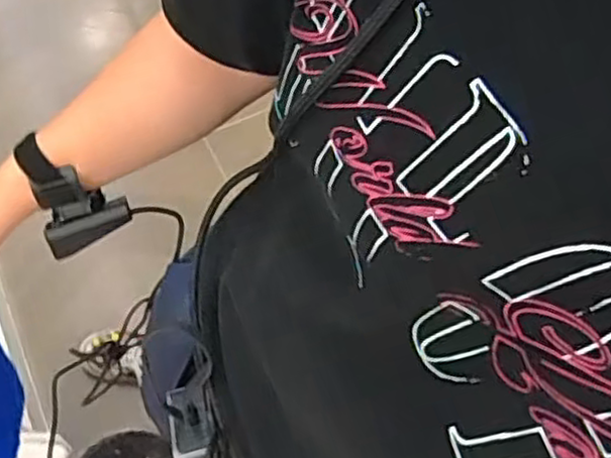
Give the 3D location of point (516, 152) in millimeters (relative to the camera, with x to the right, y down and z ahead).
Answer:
(59, -23, 214)

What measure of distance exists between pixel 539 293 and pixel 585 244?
0.026 m

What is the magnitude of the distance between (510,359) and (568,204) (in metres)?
0.066

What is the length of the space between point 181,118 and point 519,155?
0.318 metres

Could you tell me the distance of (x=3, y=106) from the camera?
166.8 cm

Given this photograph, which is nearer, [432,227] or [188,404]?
[432,227]

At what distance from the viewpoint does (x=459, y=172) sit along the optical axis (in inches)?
9.00

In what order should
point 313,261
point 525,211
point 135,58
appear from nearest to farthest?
point 525,211 < point 313,261 < point 135,58

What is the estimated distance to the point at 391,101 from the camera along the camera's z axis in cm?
24.0

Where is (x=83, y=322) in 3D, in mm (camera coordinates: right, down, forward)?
(-446, 185, 1413)

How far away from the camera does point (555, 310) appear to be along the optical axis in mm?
230

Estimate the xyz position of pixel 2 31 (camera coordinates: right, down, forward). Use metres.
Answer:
(-0.774, -0.505, 1.697)

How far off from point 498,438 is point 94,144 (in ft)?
1.093

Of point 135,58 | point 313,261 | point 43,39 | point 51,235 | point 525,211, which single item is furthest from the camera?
point 43,39

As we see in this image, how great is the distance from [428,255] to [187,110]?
0.280 metres

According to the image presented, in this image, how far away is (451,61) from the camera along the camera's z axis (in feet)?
0.720

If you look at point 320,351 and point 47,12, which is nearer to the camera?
point 320,351

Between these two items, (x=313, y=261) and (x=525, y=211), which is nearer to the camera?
(x=525, y=211)

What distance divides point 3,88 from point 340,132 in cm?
163.2

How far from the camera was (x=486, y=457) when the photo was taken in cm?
27.7

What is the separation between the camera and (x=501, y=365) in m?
0.258

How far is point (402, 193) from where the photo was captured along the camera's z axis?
24.8cm

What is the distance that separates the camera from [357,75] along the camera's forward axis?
9.95 inches
